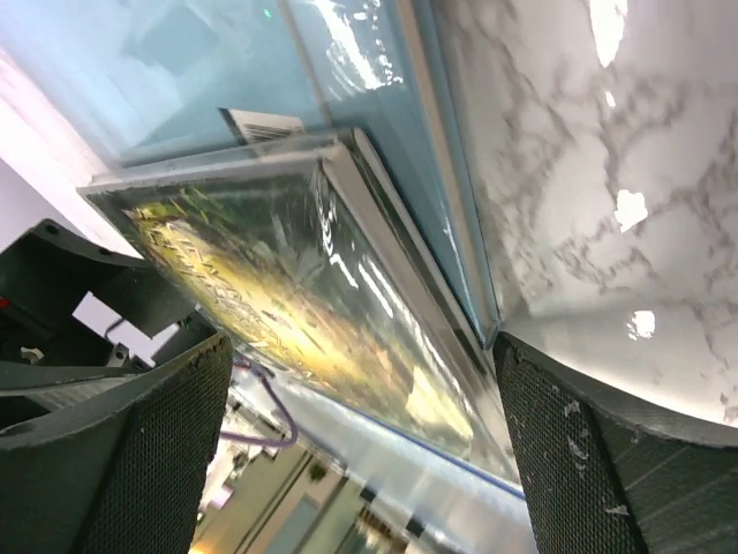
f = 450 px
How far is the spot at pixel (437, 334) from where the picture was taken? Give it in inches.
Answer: 5.4 in
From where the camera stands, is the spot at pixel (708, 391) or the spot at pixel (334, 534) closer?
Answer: the spot at pixel (708, 391)
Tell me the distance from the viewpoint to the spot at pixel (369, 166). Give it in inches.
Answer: 4.4 in
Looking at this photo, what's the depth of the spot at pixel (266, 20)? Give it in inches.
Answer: 4.2 in
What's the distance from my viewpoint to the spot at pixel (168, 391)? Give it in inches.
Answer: 3.9 in
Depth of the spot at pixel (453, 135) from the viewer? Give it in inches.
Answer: 3.9 in
